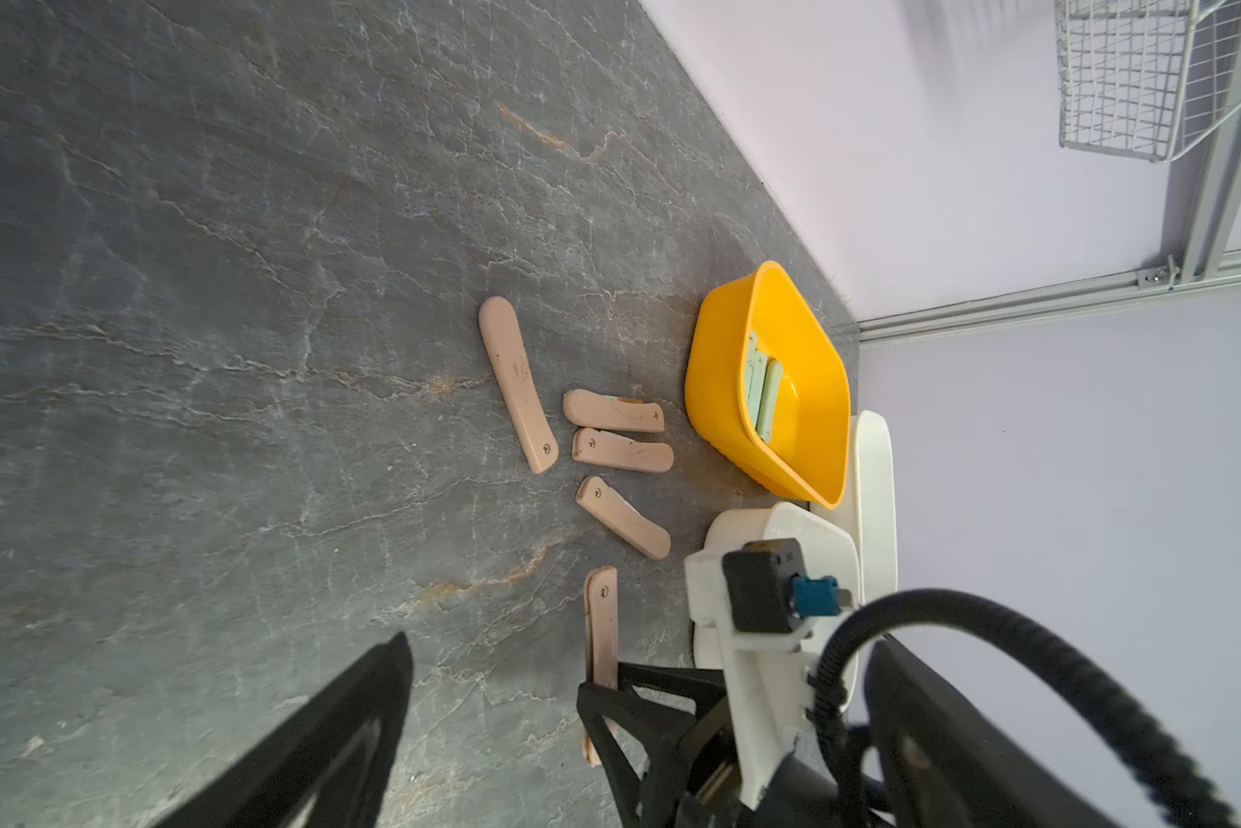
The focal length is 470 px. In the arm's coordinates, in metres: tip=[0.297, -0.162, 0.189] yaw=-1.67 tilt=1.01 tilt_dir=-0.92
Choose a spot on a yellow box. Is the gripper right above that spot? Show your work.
Yellow box: at (736, 434)
Where the gripper would land: (328, 571)
Gap right in the picture ≈ 0.267 m
Gap up in the picture ≈ 0.071 m
Picture right, in the arm's axes = (cos(yaw), sin(yaw)) = (cos(-1.67), sin(-1.67)) = (-0.099, -0.995)
Picture up, in the arm's axes = (-sin(yaw), cos(yaw)) = (0.995, -0.099)
Move = gap right × picture right + gap up × picture up = 0.267 × (-0.099, -0.995) + 0.071 × (0.995, -0.099) = (0.044, -0.273) m
Target = tip + move = (0.297, -0.162) + (0.044, -0.273) = (0.341, -0.435) m
Length of the move = √(0.044² + (-0.273)²) = 0.277 m
Lined up (within 0.02 m)? 0.277 ≥ 0.02, so no
